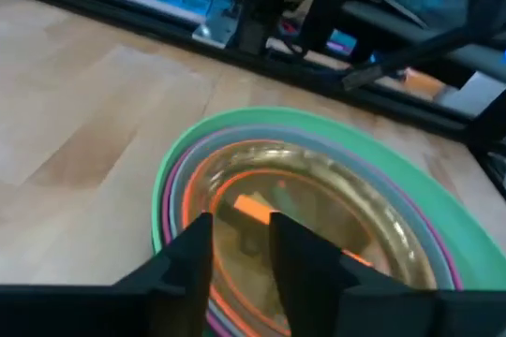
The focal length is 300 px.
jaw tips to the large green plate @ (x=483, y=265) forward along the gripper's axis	8.9 centimetres
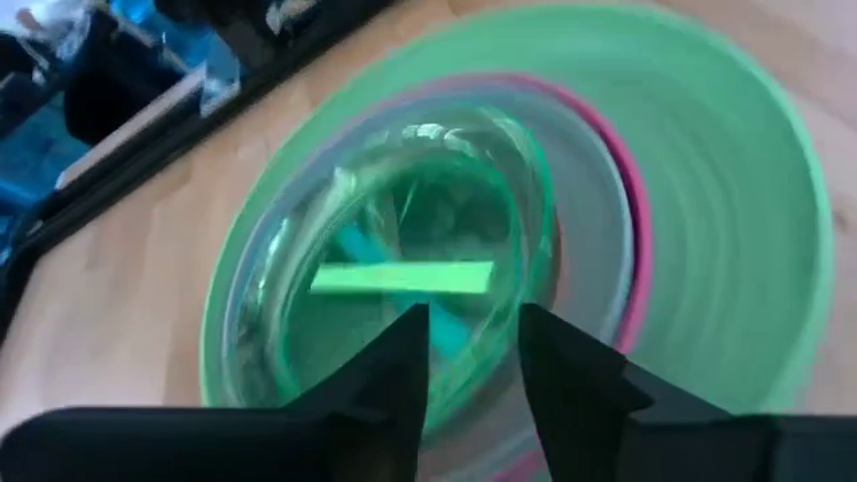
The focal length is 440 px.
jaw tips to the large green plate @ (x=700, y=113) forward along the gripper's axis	8.3 centimetres
